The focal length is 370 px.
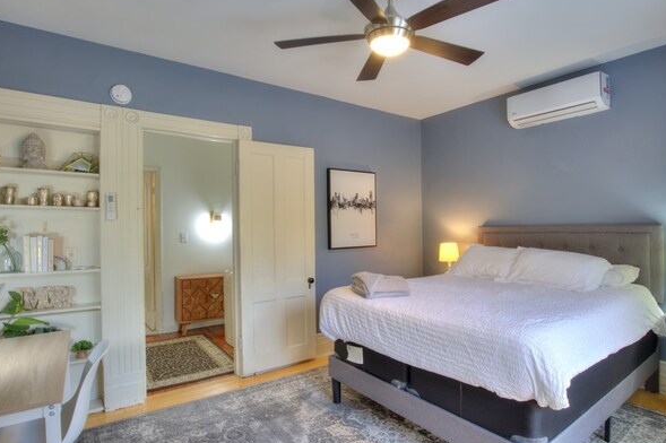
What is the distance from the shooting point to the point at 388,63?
314cm

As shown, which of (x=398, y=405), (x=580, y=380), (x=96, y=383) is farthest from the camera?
(x=96, y=383)

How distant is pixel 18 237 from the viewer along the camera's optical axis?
2556mm

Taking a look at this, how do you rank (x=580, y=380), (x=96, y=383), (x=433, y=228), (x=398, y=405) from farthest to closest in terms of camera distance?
(x=433, y=228)
(x=96, y=383)
(x=398, y=405)
(x=580, y=380)

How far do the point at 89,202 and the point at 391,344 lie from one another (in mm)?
2356

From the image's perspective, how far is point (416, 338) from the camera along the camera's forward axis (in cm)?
209

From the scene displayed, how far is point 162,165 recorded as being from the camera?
15.6 ft

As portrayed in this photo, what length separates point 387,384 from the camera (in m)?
2.32

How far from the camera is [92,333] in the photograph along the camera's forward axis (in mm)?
2781

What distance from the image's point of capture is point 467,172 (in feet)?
14.1

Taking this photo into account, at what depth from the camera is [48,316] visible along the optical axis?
263 cm

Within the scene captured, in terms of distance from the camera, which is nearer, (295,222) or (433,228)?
(295,222)

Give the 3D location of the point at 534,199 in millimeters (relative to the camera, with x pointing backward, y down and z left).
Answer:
(-3707, -219, -2009)

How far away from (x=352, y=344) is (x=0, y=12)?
3123mm

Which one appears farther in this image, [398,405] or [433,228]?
[433,228]

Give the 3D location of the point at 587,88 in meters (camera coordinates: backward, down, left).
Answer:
(-3.06, -1.09, -2.09)

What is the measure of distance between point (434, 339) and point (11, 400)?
181 centimetres

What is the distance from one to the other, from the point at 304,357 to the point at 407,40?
9.52 ft

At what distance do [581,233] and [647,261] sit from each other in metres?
0.51

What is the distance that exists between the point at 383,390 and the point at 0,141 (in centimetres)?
302

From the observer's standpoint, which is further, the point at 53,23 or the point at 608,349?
the point at 53,23

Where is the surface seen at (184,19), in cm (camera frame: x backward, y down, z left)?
(-248, -133, 97)

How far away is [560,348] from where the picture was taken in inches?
65.5
